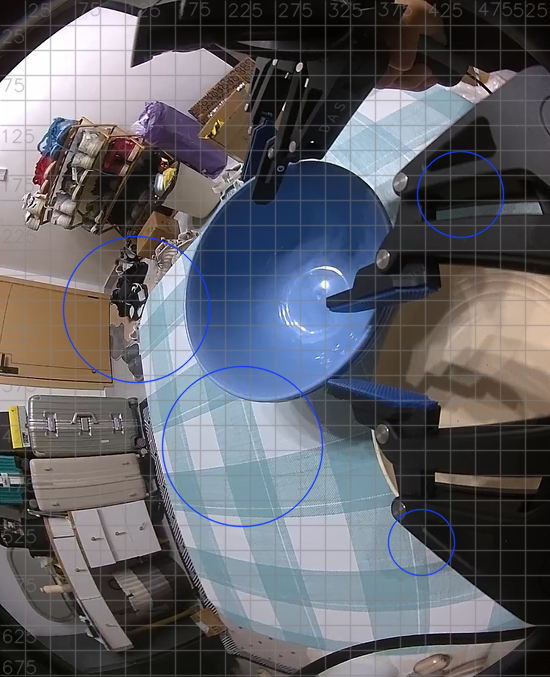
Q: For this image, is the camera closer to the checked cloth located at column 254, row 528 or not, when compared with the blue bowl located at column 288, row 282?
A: no
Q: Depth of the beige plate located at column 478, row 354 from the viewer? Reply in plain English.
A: Looks like 16.7 cm.
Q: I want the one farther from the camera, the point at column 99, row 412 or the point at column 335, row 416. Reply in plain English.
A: I'd go with the point at column 99, row 412.
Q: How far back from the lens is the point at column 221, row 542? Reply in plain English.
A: About 35.5 cm.
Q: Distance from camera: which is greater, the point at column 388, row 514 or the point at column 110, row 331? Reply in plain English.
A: The point at column 110, row 331 is the farther one.
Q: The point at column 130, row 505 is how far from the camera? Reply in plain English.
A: Depth: 131.3 cm.
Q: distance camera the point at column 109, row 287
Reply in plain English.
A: The camera is 261.8 cm from the point at column 109, row 287.
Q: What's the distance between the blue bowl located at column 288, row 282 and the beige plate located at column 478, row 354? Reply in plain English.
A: I'd say 19.1 cm.
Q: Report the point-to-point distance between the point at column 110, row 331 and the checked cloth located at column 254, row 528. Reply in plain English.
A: ~277.3 cm
